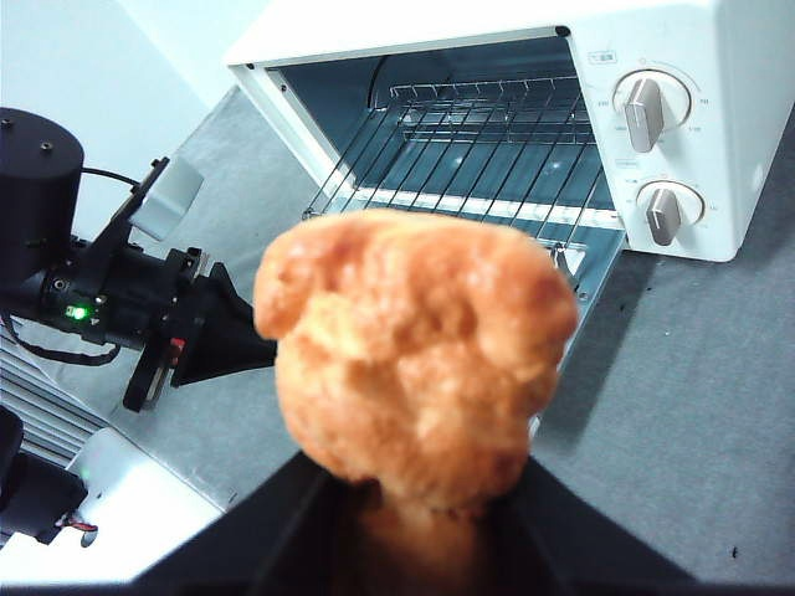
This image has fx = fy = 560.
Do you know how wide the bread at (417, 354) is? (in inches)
1.7 inches.
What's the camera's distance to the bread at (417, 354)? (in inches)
3.1 inches.
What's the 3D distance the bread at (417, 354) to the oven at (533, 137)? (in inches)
18.8 inches.
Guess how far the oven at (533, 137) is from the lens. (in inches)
20.3 inches.
